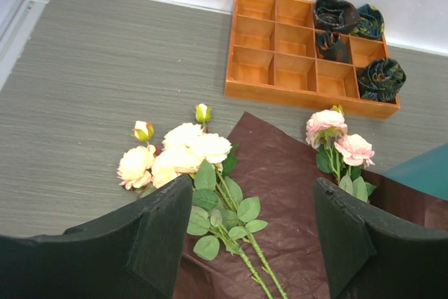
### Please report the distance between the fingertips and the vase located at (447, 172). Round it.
~0.29 metres

